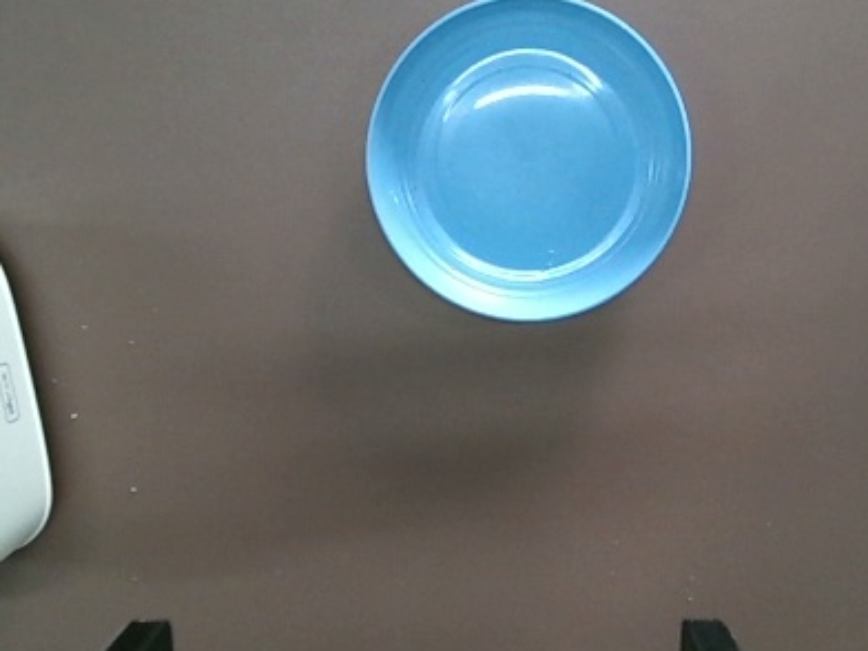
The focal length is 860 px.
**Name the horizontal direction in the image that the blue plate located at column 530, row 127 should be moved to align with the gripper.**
left

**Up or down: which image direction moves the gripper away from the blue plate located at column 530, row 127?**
down

